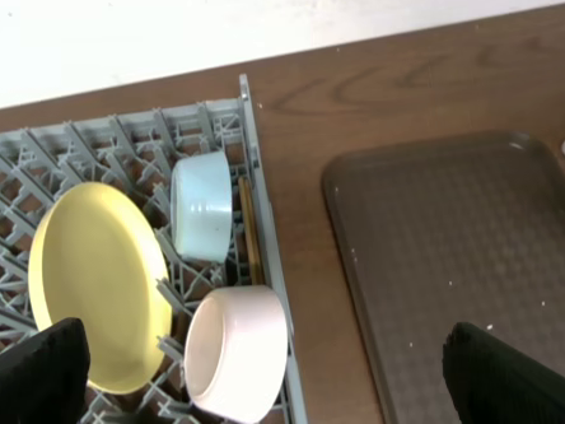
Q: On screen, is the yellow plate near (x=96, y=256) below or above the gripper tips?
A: Above.
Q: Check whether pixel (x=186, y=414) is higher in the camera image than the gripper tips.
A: No.
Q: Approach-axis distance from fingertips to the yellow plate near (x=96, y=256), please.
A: 24.9 cm.
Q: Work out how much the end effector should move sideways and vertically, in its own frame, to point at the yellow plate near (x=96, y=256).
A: Left by 16.0 cm, down by 14.8 cm.
